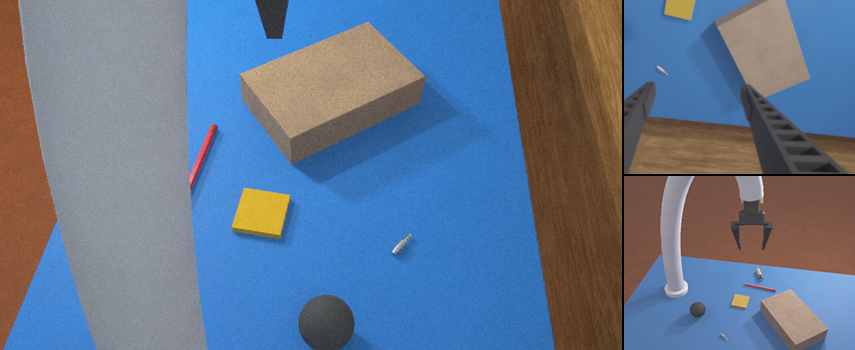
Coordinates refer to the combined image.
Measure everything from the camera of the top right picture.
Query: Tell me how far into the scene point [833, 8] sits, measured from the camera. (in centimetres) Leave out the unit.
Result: 41.3
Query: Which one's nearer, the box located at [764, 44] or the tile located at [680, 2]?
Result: tile
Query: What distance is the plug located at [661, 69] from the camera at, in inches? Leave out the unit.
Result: 15.5
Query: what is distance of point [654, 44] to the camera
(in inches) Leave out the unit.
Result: 14.2
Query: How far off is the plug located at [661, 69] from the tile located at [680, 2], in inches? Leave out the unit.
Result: 6.6
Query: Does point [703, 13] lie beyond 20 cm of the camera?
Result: Yes
